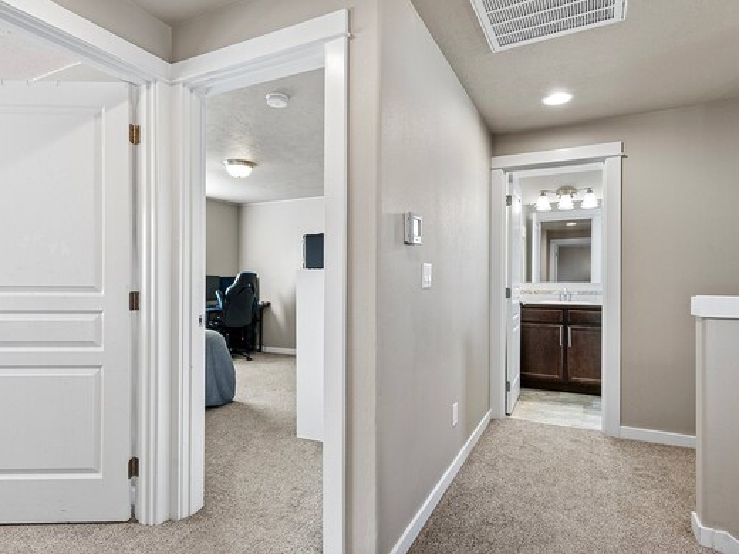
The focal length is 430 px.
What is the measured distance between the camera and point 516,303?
12.3 ft

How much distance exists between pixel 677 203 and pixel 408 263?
2318 mm

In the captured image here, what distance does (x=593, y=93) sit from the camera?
8.85ft

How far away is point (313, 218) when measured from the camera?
6.55 metres

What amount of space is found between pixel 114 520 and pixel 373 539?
123 cm

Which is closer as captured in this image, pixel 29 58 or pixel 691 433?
pixel 29 58

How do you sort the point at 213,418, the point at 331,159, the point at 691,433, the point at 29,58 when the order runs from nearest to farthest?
the point at 331,159 → the point at 29,58 → the point at 691,433 → the point at 213,418

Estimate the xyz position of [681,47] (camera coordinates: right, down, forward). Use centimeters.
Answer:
(157, -115, 216)

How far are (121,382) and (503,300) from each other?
2.67m

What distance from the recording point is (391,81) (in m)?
1.62

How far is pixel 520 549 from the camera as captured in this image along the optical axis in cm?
176

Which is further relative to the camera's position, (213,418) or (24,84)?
(213,418)

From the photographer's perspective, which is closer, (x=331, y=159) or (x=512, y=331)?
(x=331, y=159)

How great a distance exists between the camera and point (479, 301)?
3.06 m

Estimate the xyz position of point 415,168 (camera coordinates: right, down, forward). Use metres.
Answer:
(0.20, -0.47, 1.85)

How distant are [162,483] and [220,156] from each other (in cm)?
334

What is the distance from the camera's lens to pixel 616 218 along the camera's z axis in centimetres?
308

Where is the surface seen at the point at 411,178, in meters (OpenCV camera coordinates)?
(0.18, -0.42, 1.80)

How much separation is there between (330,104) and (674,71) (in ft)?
6.93

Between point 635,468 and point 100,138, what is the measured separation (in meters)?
3.35

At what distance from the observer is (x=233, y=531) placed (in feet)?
6.06

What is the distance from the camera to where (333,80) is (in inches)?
61.3

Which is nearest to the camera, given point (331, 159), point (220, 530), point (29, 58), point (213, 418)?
point (331, 159)
